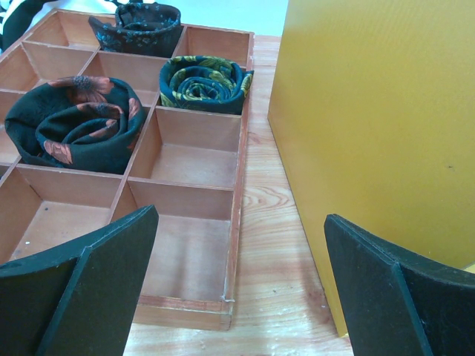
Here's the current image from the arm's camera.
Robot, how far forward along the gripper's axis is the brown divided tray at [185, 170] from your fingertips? Around 10.8 cm forward.
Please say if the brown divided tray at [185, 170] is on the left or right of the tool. Looks like left.
